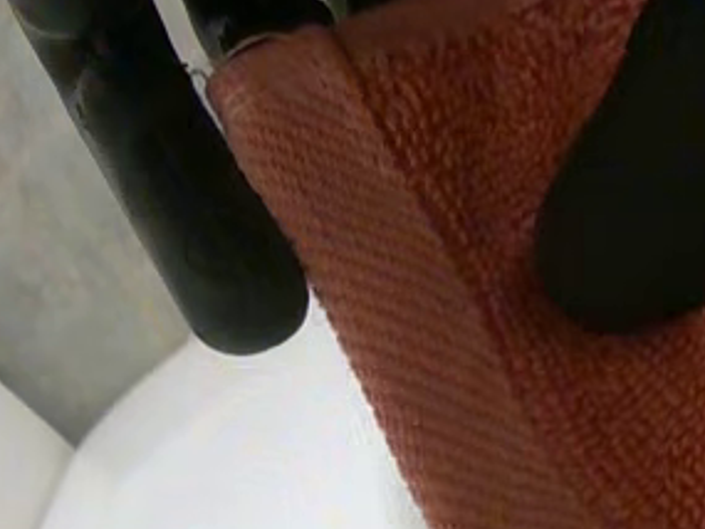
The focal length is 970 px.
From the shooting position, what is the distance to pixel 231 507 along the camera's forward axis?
1.127 ft

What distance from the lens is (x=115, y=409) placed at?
0.59m

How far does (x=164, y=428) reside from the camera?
0.48 m

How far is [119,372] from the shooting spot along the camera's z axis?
1.982 ft

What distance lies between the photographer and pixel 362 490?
0.925ft

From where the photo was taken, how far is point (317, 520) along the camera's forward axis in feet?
0.94

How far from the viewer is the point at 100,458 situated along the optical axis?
20.75 inches

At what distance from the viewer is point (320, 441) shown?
13.15 inches

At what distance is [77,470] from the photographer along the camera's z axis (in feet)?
1.76
